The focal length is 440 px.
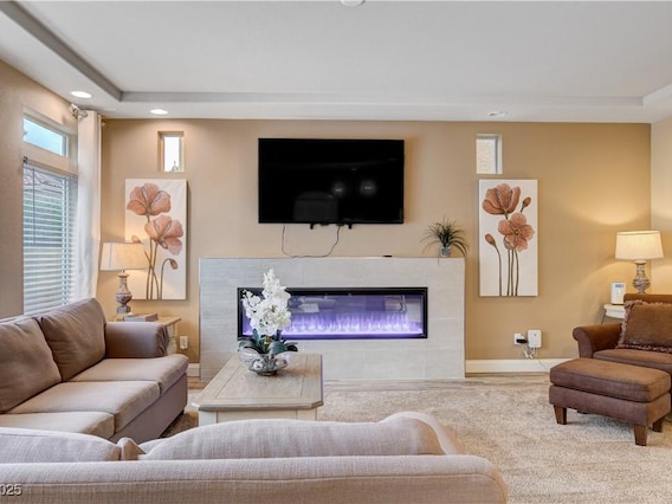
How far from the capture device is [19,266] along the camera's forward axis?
3.26 meters

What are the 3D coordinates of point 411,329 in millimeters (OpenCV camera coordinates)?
(764, 789, 4434)

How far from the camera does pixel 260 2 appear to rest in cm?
251

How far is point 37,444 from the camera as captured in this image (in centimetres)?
98

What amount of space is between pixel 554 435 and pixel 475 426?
0.51 metres

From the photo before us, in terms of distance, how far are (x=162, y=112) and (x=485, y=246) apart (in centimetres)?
351

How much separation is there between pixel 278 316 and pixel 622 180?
415cm

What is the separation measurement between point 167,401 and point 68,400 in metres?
0.75

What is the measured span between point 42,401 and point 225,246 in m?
2.42

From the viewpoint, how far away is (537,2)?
8.28 ft

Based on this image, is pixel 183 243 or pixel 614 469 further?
pixel 183 243

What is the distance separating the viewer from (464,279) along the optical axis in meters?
4.43

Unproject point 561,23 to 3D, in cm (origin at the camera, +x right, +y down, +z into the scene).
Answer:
(142, -144, 275)

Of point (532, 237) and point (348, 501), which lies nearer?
point (348, 501)

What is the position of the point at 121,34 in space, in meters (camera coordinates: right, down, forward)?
(-1.43, -1.45, 2.89)

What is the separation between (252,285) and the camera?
4273mm

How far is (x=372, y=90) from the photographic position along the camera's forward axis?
3.91m

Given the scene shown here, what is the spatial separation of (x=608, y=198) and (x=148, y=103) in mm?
4725

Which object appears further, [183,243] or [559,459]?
[183,243]

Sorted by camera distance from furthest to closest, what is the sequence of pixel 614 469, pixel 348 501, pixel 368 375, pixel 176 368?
pixel 368 375, pixel 176 368, pixel 614 469, pixel 348 501

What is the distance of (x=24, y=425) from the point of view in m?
1.95

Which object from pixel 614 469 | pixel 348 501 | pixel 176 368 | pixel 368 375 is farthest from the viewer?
pixel 368 375

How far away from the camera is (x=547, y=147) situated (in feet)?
15.2
